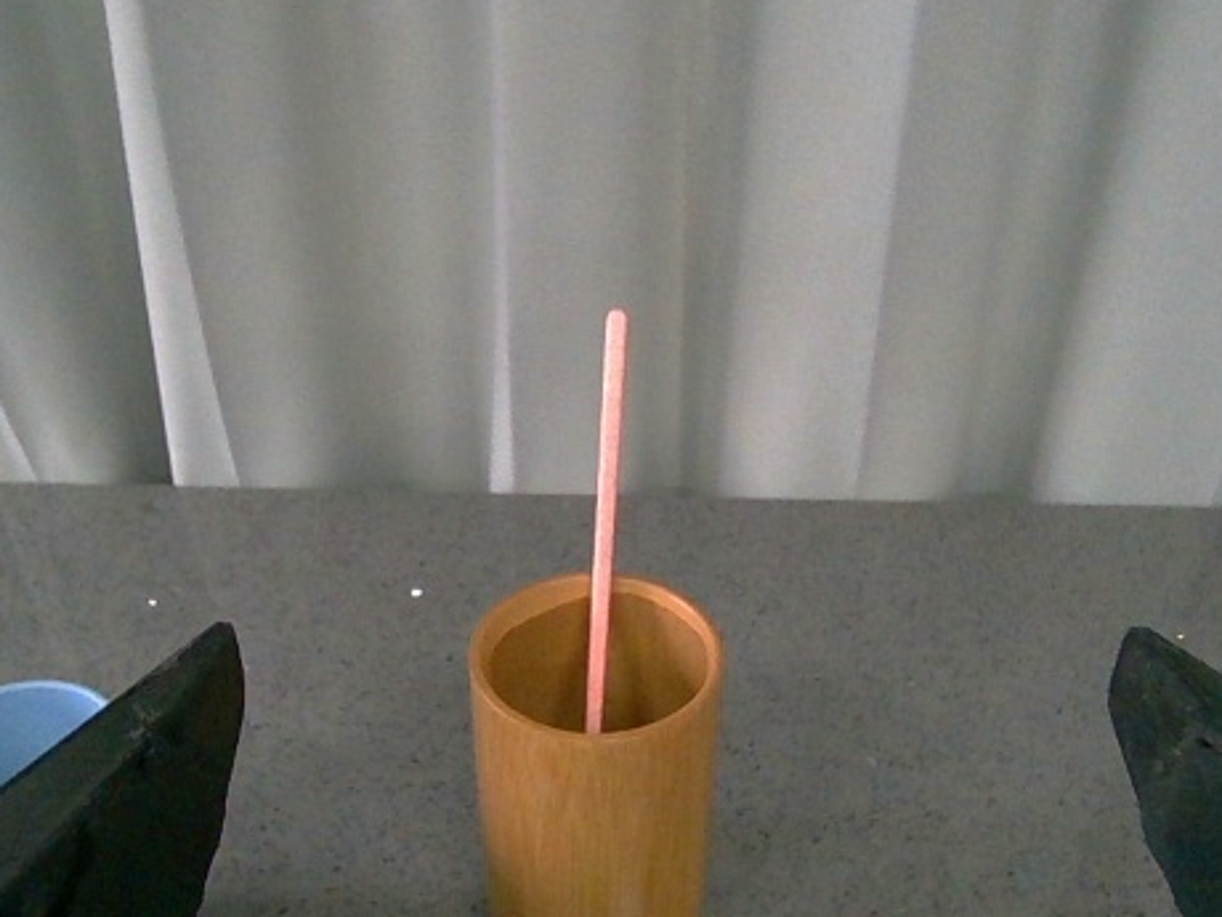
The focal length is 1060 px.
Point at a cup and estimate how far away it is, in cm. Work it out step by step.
Location: (596, 822)
Opposite edges: (479, 789), (713, 789)
Span in pixels = 713 - 479 = 234 px
True span ≈ 7.5 cm
Distance = focal length · true span / span in pixels = 1060 · 7.5 / 234 = 34.0 cm
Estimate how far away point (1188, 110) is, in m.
0.531
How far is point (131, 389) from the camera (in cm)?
67.0
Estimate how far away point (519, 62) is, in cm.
51.5
